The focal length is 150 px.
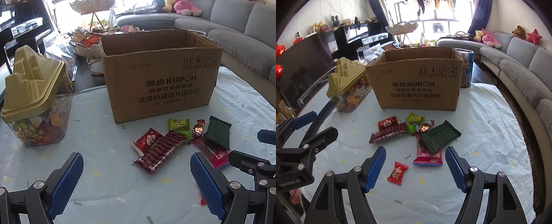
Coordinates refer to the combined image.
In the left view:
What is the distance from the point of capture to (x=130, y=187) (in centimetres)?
21.4

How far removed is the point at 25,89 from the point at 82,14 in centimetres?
42.6

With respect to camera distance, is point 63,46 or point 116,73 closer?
point 116,73

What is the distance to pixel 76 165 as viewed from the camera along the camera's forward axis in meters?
0.10

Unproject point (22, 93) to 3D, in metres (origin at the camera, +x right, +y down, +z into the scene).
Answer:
(-0.203, -0.033, 0.213)

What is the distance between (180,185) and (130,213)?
0.283 feet

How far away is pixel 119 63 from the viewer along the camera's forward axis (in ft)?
0.75

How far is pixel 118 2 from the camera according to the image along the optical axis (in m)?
3.25

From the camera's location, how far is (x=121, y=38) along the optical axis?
334 millimetres

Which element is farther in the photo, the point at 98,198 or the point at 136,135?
the point at 136,135

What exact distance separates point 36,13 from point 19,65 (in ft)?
8.50

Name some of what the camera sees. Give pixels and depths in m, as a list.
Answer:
- open cardboard box [161, 78]: 0.266 m
- yellow stepped lid [35, 98]: 0.227 m
- bench [114, 217]: 0.178 m

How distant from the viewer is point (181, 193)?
200 mm

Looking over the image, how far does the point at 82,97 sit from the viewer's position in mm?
400

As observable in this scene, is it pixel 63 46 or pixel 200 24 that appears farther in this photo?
pixel 200 24

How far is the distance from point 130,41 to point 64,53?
1.009ft

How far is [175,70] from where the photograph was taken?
260 mm

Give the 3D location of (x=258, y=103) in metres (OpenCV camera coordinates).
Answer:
(0.354, -0.026, 0.345)
